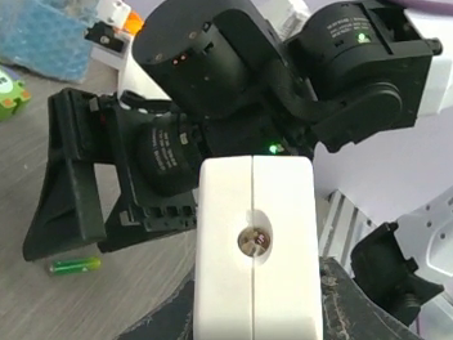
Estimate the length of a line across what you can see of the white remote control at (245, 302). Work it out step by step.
True size ≈ 1.9 cm
Edge pixels: (194, 302), (321, 302)
Size in pixels = 321 - 194 = 127 px
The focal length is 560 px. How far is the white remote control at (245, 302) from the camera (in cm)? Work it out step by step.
Depth = focal length * true size / size in pixels = 560 * 1.9 / 127 = 8.4 cm
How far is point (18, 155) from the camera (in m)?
0.478
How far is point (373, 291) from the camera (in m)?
0.541
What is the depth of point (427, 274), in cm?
52.3
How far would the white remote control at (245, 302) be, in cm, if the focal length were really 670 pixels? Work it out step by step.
Depth = focal length * true size / size in pixels = 670 * 1.9 / 127 = 10.0 cm
